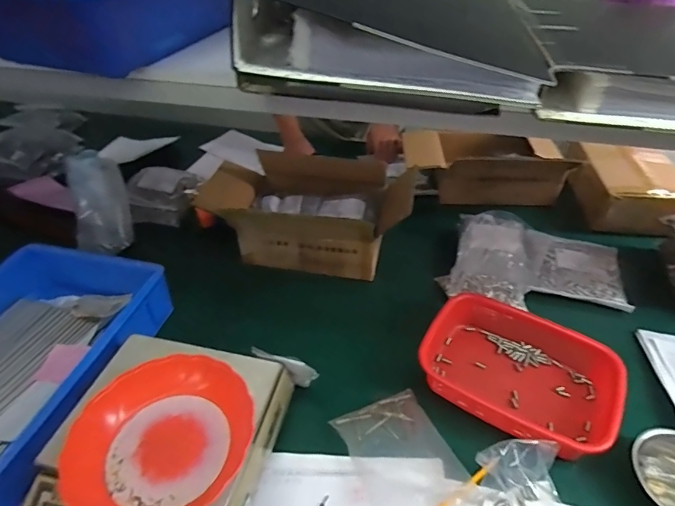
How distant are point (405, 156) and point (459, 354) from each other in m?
0.550

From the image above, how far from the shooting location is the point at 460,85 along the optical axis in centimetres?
40.9

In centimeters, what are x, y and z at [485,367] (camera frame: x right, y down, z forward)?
(24.8, 19.0, 75.1)

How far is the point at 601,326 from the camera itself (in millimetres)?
818

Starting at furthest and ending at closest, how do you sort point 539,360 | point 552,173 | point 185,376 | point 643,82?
point 552,173
point 539,360
point 185,376
point 643,82

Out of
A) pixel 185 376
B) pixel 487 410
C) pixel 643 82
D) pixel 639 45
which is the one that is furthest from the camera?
pixel 639 45

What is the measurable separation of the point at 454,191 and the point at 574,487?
635 millimetres

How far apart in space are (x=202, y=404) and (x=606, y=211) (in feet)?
2.968

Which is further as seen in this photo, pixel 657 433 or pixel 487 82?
pixel 657 433

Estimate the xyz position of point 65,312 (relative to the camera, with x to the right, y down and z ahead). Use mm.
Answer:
(-462, 101, 768)

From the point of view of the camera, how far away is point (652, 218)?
99.2 centimetres

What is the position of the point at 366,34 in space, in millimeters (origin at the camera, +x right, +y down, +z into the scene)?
(26, -195, 386)

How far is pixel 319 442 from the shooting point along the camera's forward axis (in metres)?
0.680

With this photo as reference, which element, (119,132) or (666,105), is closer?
(666,105)

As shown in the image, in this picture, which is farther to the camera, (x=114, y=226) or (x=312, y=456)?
(x=114, y=226)

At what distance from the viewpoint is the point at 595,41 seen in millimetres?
1218

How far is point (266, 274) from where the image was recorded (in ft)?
3.290

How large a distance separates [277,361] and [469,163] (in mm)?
620

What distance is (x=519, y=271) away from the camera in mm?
886

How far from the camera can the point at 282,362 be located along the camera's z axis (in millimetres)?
674

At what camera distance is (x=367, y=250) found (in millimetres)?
874

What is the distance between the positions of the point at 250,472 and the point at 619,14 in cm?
137.7

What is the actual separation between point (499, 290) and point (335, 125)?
0.720m
